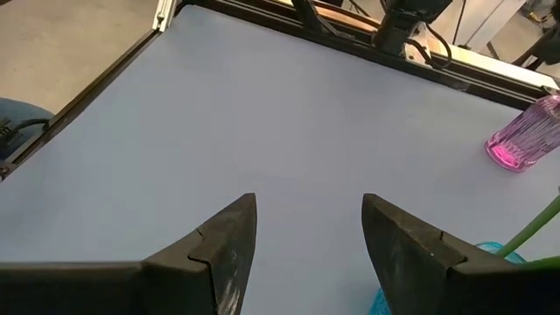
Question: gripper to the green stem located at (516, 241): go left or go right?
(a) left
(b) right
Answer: b

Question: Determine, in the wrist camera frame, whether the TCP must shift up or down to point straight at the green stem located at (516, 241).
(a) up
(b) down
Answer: b

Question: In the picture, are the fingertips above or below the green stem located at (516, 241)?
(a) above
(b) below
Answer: a

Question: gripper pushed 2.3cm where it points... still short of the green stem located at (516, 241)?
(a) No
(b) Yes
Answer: b

